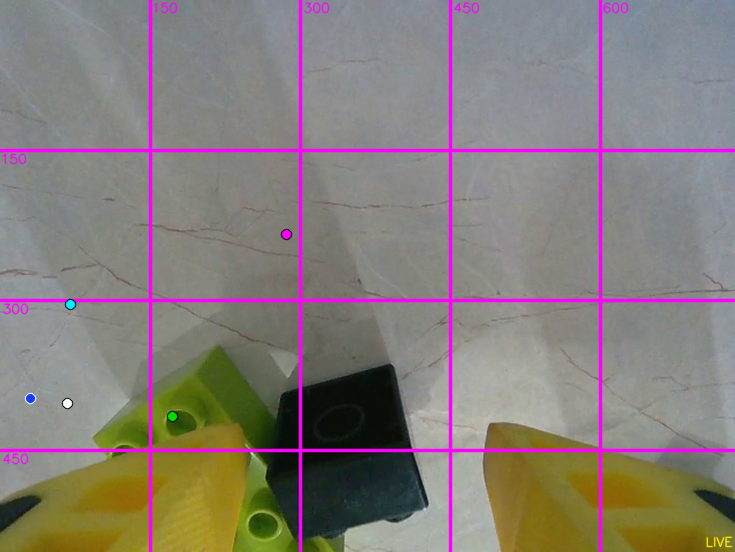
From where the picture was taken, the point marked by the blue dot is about 125 millimeters away.
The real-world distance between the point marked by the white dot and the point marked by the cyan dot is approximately 29 millimeters.
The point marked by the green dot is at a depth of 104 millimeters.
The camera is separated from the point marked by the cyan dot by 119 millimeters.
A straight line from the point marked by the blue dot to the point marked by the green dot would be 53 millimeters long.
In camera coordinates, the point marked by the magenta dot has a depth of 116 millimeters.
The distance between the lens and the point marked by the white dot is 125 millimeters.
